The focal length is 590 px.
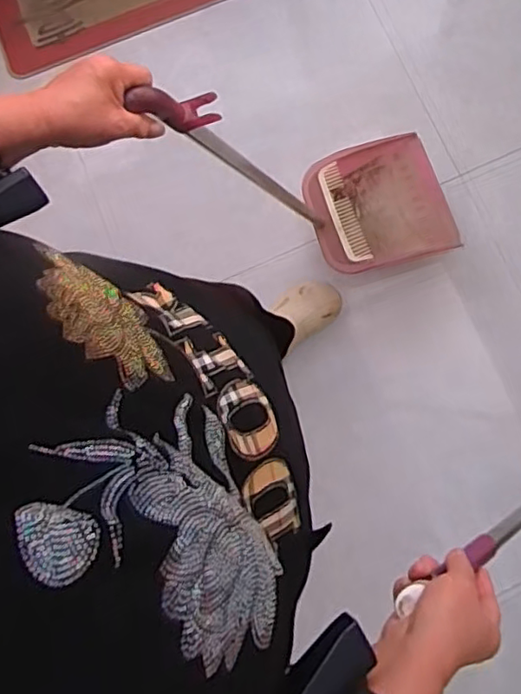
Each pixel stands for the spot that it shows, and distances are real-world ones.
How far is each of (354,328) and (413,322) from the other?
13.3 centimetres

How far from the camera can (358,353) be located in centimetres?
136.8

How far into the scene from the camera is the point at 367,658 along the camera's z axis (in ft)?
1.49

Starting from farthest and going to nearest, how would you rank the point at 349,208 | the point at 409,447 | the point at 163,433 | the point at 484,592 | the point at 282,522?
1. the point at 409,447
2. the point at 349,208
3. the point at 484,592
4. the point at 282,522
5. the point at 163,433

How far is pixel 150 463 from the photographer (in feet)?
0.93

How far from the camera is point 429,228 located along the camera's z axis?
3.913 feet

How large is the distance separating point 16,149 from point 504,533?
1.975 ft

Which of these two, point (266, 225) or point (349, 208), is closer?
point (349, 208)

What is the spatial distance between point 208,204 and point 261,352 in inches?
23.30

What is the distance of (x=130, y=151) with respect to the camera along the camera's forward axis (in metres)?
1.36

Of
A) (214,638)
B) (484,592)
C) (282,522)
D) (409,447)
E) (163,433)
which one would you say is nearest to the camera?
(214,638)

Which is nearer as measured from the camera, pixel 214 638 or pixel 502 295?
pixel 214 638

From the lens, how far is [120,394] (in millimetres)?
296

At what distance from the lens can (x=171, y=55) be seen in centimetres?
138.8

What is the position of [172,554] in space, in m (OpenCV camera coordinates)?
(-0.031, 0.074, 0.264)

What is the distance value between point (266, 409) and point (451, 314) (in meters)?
0.99

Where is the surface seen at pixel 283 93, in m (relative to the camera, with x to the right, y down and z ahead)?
(0.058, -0.633, 1.370)

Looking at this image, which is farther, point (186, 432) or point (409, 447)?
point (409, 447)

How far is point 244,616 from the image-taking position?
290 millimetres

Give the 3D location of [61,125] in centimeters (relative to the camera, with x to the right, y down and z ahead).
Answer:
(-16.0, -18.2, 47.2)

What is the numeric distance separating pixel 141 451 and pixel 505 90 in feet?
4.36

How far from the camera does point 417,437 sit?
1.28m

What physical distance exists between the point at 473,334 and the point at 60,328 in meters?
1.13
